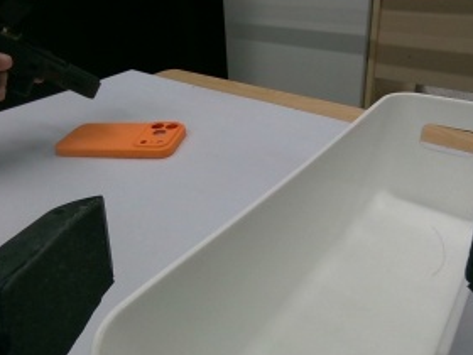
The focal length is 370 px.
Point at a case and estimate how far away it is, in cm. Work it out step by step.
Pixel: (120, 139)
Edges: (61, 139), (183, 139)
Size in pixels = 183 - 61 = 122 px
True size: about 15.4 cm
Distance = focal length * true size / size in pixels = 370 * 15.4 / 122 = 46.7 cm
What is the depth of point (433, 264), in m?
0.257
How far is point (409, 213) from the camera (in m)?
0.305
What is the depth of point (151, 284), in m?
0.138
